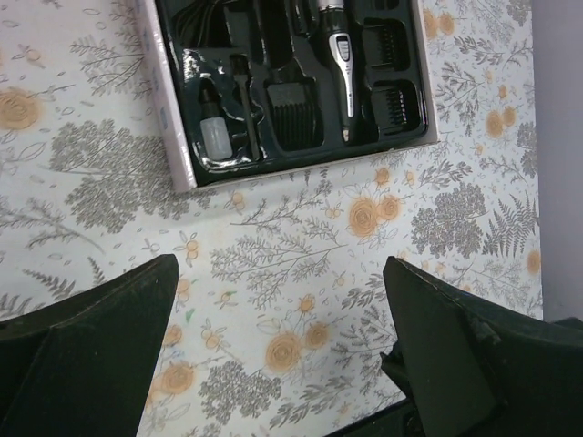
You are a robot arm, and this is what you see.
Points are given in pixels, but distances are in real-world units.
distance from the spot at pixel column 192, row 305 to the spot at pixel column 396, row 24 is roughly 34.0 cm
Between the spot at pixel column 567, row 177 and the spot at pixel column 111, row 164, the distance is 67.0 cm.
Looking at the spot at pixel column 192, row 305 and the spot at pixel column 31, row 318, the one further back is the spot at pixel column 192, row 305.
As far as I can tell, the spot at pixel column 379, row 286 is 42.3 cm from the camera.
The range from the camera to the spot at pixel column 111, row 164 is 28.7 cm.
Relative to the camera, the spot at pixel column 158, row 339 sits at a depth of 13.0 cm.
Between the spot at pixel column 567, row 177 and the spot at pixel column 396, row 24, the one that lies farther from the camera is the spot at pixel column 567, row 177.
